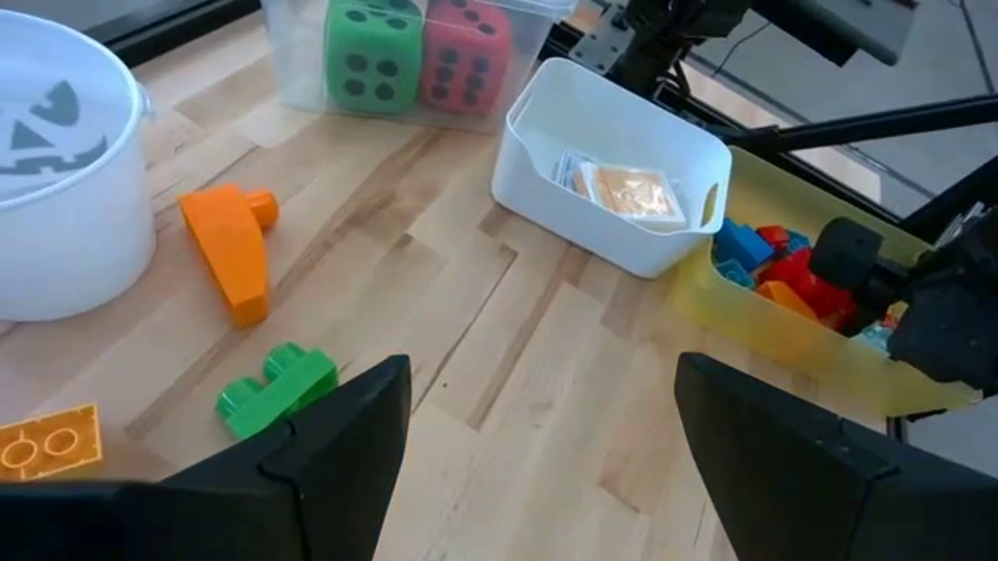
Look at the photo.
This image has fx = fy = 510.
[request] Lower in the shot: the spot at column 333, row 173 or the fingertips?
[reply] The fingertips.
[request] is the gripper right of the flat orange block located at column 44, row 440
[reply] Yes.
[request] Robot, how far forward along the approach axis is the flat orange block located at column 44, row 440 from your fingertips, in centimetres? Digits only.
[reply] 11.7
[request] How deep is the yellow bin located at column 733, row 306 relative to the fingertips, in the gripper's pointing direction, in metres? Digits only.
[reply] 0.292
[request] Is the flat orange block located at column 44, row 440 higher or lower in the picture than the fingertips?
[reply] Lower.
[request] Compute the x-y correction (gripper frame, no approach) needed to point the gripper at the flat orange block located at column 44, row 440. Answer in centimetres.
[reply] left 24.6; down 10.7
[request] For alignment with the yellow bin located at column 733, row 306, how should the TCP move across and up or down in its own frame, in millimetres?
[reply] right 180; down 104
